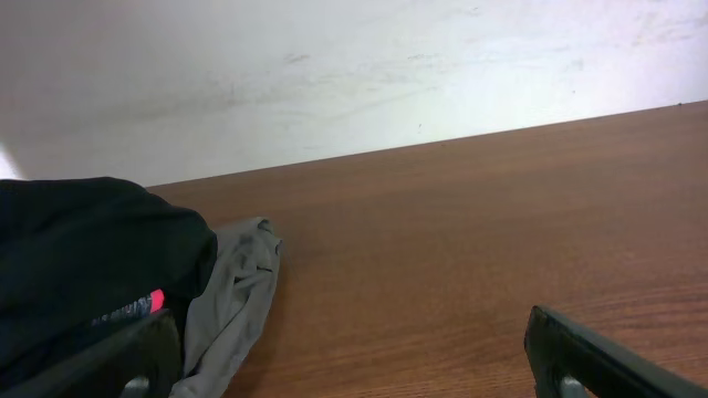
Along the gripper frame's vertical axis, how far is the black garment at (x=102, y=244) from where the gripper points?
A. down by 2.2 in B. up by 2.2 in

A

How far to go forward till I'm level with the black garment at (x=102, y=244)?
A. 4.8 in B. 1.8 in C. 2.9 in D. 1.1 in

A

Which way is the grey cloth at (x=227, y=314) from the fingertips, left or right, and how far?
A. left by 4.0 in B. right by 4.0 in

A

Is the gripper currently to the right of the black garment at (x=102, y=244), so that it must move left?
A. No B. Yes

B

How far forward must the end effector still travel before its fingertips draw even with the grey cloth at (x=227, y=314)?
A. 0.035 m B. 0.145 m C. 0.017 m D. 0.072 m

B

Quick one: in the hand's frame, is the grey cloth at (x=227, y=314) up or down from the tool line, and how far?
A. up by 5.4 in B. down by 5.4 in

B

